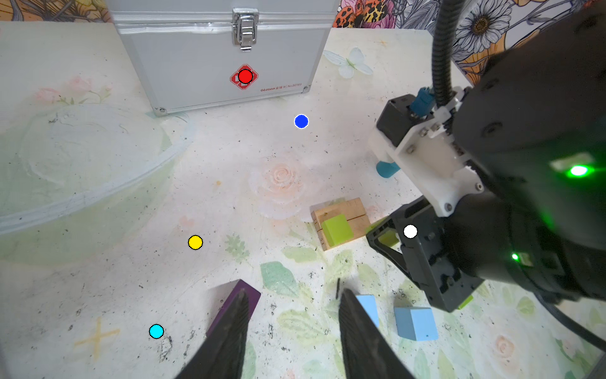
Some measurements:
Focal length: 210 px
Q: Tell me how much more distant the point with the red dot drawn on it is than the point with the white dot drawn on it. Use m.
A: 0.154 m.
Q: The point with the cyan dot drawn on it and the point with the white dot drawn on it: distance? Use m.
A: 0.247 m.
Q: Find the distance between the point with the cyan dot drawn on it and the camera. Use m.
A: 0.207 m.
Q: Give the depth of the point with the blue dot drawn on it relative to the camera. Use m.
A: 0.361 m.
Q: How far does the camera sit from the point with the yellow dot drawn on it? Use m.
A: 0.247 m.
